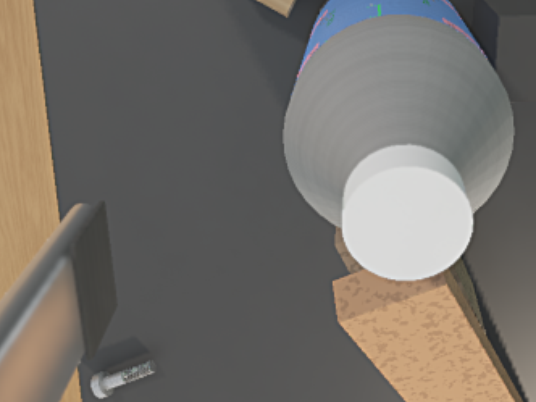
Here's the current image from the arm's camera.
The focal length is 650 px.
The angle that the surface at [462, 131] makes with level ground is 58°.
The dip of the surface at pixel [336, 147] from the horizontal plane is 58°.
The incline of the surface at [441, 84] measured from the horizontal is 58°.
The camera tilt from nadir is 28°.
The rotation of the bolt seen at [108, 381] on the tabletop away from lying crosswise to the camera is 28°.
